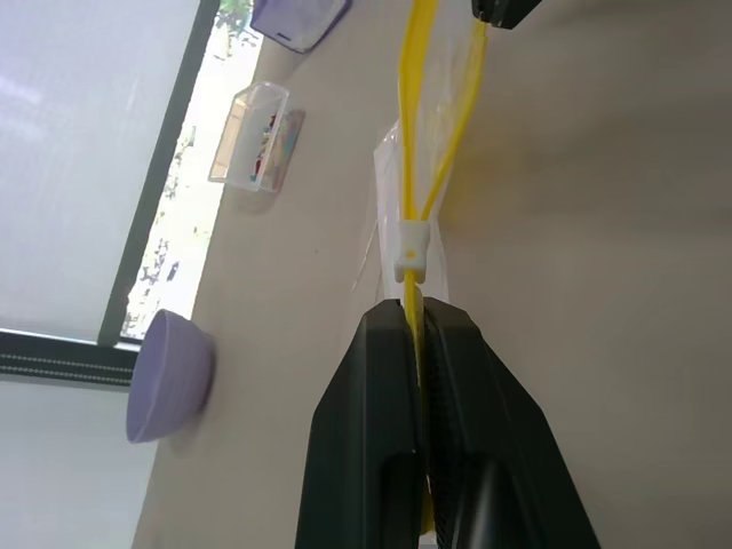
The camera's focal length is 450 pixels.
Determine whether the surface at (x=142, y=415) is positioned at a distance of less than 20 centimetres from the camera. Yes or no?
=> No
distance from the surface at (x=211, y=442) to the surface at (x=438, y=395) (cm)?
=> 38.2 centimetres
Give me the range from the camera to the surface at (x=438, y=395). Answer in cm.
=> 7.0 centimetres
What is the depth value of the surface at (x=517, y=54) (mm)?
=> 206 millimetres
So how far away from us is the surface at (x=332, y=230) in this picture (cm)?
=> 31.0 centimetres
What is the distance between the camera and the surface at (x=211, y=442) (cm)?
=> 39.8 centimetres
